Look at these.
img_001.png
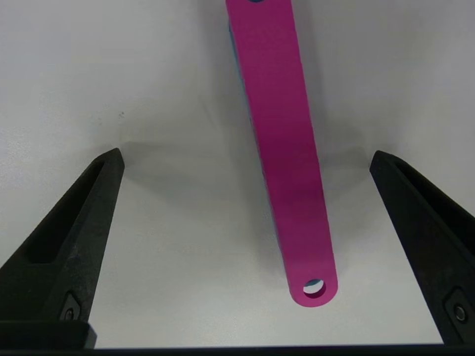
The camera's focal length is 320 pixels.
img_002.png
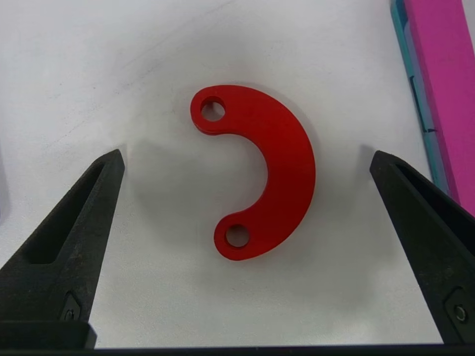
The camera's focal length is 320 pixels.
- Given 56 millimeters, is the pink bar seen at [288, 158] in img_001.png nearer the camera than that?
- nope
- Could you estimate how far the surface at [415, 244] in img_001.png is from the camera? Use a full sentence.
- The surface at [415, 244] in img_001.png appears at a camera distance of 95 millimeters.
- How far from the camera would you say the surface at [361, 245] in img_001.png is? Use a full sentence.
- The picture puts the surface at [361, 245] in img_001.png at a depth of 139 millimeters.
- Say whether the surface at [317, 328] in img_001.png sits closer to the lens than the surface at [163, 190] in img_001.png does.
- nope
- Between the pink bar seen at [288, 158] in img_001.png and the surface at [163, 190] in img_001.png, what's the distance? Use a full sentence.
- The estimated distance from the surface at [163, 190] in img_001.png to the pink bar seen at [288, 158] in img_001.png is 51 millimeters.
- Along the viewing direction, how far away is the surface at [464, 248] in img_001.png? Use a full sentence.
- As far as I can tell, the surface at [464, 248] in img_001.png is 77 millimeters from the camera.
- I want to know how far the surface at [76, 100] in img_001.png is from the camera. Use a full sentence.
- The surface at [76, 100] in img_001.png is at a depth of 114 millimeters.
